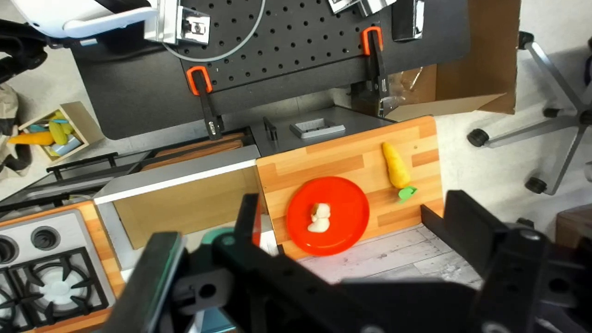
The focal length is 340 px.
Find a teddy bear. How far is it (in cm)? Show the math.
Location: (319, 217)
Edge pixels: (316, 232), (326, 204)
Span in the image = sqrt((326 - 316)^2 + (232 - 204)^2) = 30 px
Real span: about 6.5 cm
Distance = focal length * real span / span in the image = 340 * 6.5 / 30 = 73.7 cm
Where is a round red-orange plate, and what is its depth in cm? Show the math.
Location: (347, 199)
Edge pixels: (285, 216), (369, 216)
Span in the image = 369 - 285 = 84 px
Real span: about 18.1 cm
Distance = focal length * real span / span in the image = 340 * 18.1 / 84 = 73.3 cm
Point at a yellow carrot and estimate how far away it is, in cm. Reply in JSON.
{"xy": [396, 165], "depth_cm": 70.4}
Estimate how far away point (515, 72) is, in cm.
92.6
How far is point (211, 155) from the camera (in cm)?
86.7
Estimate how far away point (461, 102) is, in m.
0.99
